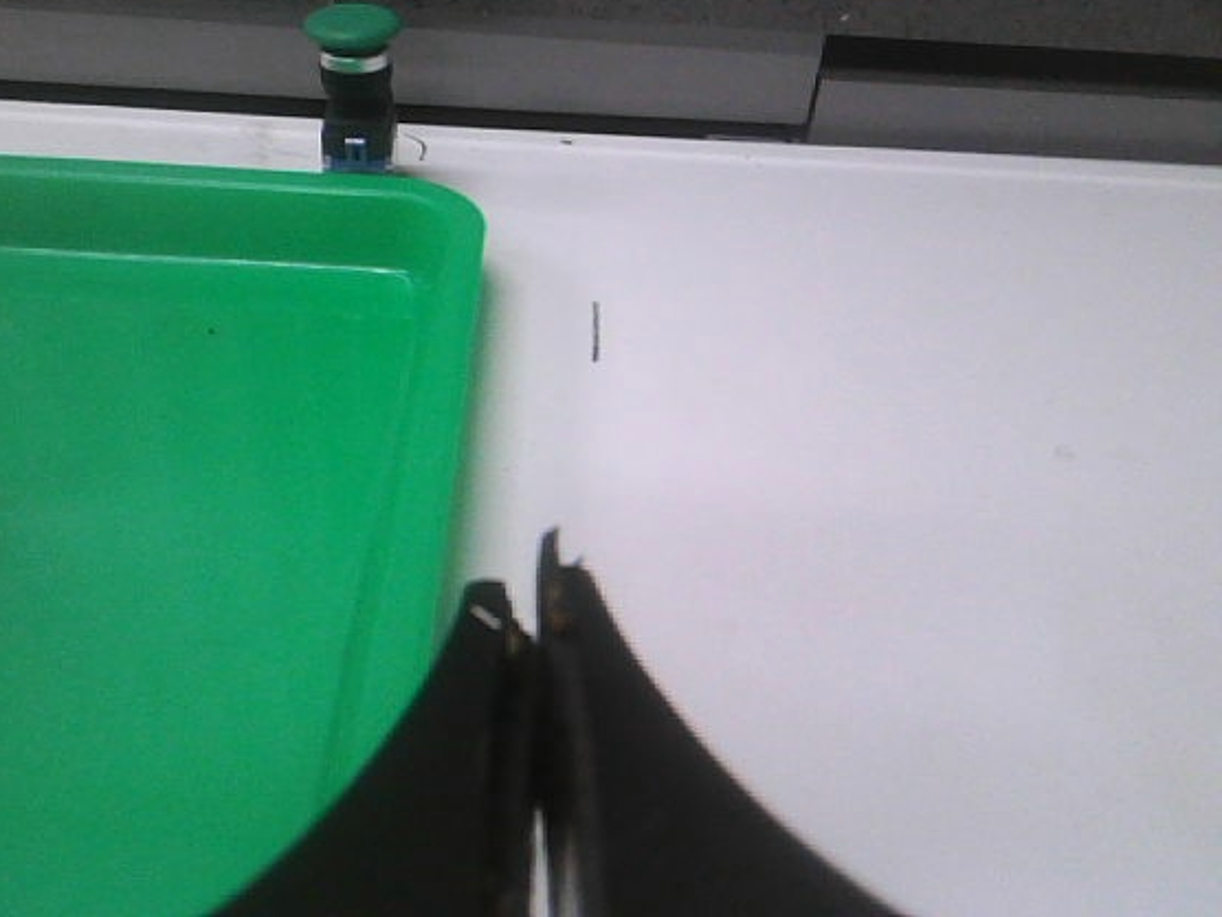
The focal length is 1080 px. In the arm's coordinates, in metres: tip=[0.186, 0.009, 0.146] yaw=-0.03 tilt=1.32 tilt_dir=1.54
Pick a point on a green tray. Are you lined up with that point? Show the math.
Green tray: pixel (139, 410)
Where the gripper would land if lowered vertically: below the image
Error right in the image ~ -0.123 m
Error up in the image ~ 0.197 m
Image right, in the arm's axes = (cos(yaw), sin(yaw)) = (cos(-0.03), sin(-0.03)) = (1.000, -0.030)
Image up, in the arm's axes = (-sin(yaw), cos(yaw)) = (0.030, 1.000)
Move = error right * image right + error up * image up = -0.123 * (1.000, -0.030) + 0.197 * (0.030, 1.000) = (-0.117, 0.201) m
Goal = tip + move = (0.186, 0.009) + (-0.117, 0.201) = (0.069, 0.210) m
Length of the move = sqrt((-0.117)**2 + 0.201**2) = 0.233 m
Lined up (within 0.02 m)? 0.233 >= 0.02, so no
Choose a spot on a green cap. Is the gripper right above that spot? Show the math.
Green cap: pixel (346, 27)
Where the gripper would land if lowered vertically: below the image
Error right in the image ~ -0.068 m
Error up in the image ~ 0.341 m
Image right, in the arm's axes = (cos(yaw), sin(yaw)) = (cos(-0.03), sin(-0.03)) = (1.000, -0.030)
Image up, in the arm's axes = (-sin(yaw), cos(yaw)) = (0.030, 1.000)
Move = error right * image right + error up * image up = -0.068 * (1.000, -0.030) + 0.341 * (0.030, 1.000) = (-0.058, 0.343) m
Goal = tip + move = (0.186, 0.009) + (-0.058, 0.343) = (0.128, 0.352) m
Length of the move = sqrt((-0.058)**2 + 0.343**2) = 0.348 m
Lined up (within 0.02 m)? 0.348 >= 0.02, so no
